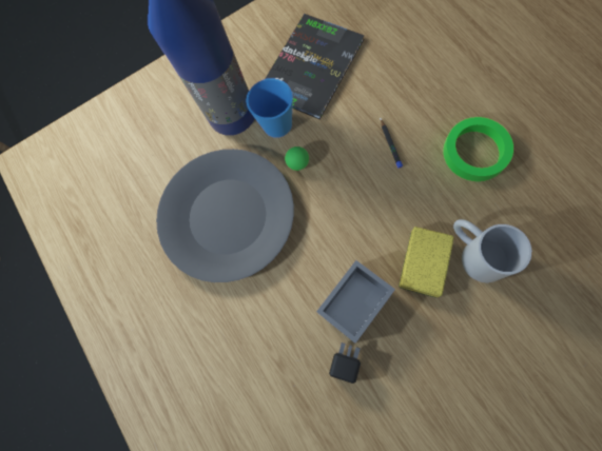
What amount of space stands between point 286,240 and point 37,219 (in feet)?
1.450

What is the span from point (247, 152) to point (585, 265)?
1.819ft

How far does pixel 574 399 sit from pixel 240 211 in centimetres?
56.0

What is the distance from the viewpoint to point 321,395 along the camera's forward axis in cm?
60.0

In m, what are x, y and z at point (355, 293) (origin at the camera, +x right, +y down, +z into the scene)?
(0.084, 0.104, 0.630)

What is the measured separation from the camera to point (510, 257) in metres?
0.602

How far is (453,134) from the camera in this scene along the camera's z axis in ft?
2.163

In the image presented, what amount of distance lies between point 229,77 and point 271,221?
0.747 feet

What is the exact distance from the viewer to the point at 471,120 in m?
0.662

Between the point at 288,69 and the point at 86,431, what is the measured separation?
4.250 feet

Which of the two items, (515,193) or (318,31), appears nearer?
(515,193)

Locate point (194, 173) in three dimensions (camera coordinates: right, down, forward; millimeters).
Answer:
(-180, -88, 699)

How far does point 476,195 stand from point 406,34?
0.328m

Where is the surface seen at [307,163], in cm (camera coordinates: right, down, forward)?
(1.0, -10.2, 67.7)

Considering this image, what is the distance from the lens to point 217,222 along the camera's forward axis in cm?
68.4

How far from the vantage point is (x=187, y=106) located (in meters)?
0.754

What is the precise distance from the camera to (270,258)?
639mm

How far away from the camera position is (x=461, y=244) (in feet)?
2.084

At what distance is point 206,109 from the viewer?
2.134ft

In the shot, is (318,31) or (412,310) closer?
(412,310)
